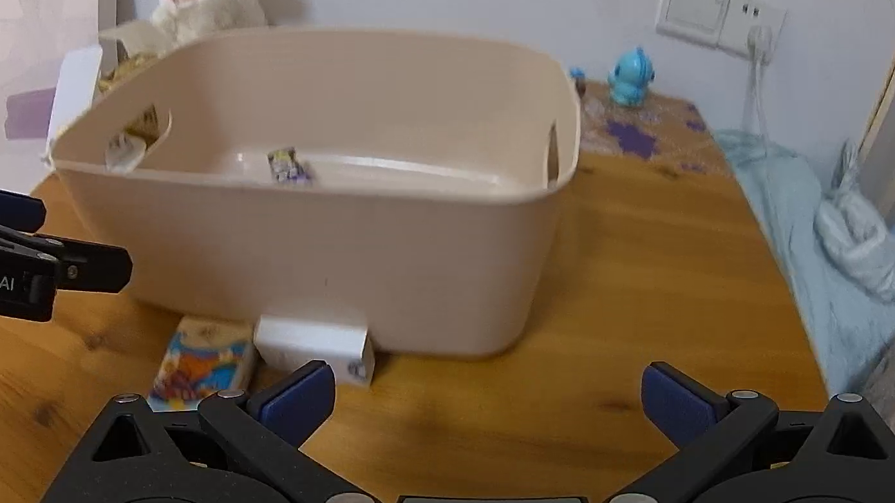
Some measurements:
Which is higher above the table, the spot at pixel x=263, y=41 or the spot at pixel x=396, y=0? The spot at pixel x=263, y=41 is higher.
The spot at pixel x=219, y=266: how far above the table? It's 68mm up.
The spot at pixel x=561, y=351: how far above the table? It's 0mm up.
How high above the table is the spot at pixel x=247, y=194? Its height is 116mm.
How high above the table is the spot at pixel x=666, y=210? It's 0mm up.
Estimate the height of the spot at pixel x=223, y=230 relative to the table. It's 93mm up.
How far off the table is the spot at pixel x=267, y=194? Its height is 116mm.
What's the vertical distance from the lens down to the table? The camera is at 220mm.
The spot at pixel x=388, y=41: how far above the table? Its height is 111mm.
